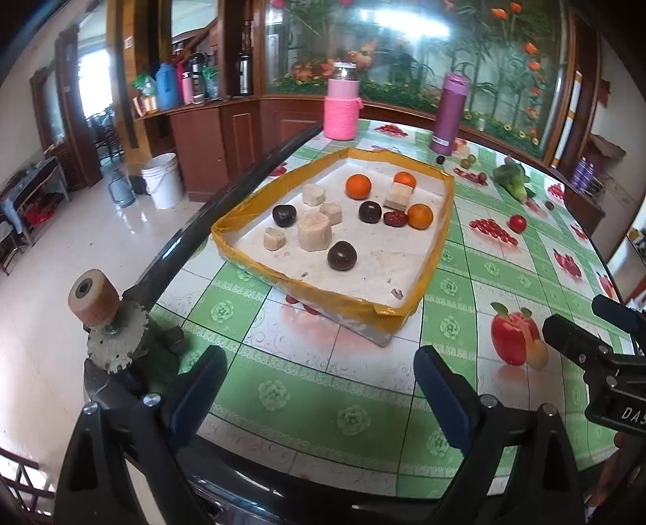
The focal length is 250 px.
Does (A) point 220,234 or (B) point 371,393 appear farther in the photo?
(A) point 220,234

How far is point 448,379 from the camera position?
0.252ft

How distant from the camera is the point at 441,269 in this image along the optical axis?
0.244 metres

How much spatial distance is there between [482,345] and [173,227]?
1779 millimetres

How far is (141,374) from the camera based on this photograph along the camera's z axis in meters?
0.135

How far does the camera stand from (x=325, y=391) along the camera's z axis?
0.161m

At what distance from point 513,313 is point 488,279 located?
0.051 meters

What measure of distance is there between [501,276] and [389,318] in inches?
7.89

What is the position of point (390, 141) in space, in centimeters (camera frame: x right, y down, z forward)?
(17.4, -33.4, 52.5)

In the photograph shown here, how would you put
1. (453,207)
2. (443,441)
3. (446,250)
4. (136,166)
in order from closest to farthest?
(443,441), (446,250), (453,207), (136,166)

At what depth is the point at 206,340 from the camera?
0.592 feet

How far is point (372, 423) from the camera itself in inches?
5.72

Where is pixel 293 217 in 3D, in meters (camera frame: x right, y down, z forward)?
(-0.028, -0.066, 0.266)

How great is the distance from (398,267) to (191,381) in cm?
21.2

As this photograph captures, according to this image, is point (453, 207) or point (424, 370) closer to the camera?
point (424, 370)

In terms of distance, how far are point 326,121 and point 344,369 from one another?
51.4cm

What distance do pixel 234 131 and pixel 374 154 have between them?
126.7 cm

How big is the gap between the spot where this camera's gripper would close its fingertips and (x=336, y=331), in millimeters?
65

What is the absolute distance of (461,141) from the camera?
0.542 meters

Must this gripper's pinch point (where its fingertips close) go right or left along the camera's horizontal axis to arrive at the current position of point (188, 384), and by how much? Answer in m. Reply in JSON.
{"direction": "left", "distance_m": 0.046}

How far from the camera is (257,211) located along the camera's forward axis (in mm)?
261

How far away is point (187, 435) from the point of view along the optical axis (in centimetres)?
6.1

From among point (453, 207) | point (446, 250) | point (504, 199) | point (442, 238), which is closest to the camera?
point (442, 238)

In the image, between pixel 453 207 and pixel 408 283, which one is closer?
pixel 408 283

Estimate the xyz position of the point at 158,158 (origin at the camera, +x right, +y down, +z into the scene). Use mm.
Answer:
(-1255, -932, 1474)

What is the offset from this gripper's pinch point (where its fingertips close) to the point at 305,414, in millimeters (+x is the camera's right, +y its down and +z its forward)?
(-9, 57, 19)

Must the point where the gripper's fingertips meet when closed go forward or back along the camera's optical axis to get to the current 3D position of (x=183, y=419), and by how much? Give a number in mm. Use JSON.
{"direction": "back", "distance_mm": 69}
